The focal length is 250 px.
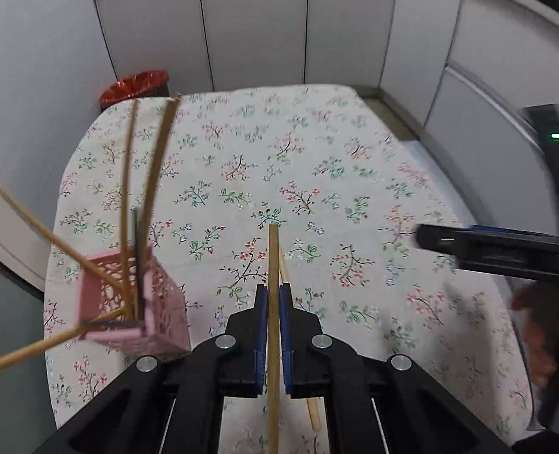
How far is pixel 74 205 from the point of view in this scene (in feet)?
1.005

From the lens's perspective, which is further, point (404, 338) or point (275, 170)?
point (275, 170)

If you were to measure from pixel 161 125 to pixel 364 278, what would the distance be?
24.6 cm

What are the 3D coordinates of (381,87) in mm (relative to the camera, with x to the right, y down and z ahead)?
(516, -701, 1062)

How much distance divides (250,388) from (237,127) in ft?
1.406

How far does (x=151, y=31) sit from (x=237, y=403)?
3.605 feet

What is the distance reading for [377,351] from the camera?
0.725 ft

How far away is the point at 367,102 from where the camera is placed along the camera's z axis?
3.623 ft

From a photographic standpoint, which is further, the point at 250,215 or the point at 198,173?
the point at 198,173

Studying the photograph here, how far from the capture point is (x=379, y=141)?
1.344ft

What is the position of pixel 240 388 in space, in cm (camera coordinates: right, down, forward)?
(-1.1, 4.8, 6.4)

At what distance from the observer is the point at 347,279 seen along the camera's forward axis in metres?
0.269

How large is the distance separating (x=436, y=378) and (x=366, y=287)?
13.7cm

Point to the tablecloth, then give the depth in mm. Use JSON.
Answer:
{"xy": [319, 156], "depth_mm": 382}

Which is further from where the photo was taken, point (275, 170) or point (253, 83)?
point (253, 83)

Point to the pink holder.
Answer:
[143, 308]

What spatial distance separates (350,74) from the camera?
100.0 centimetres

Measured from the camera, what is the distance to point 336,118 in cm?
44.4

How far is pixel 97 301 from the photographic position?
175 mm
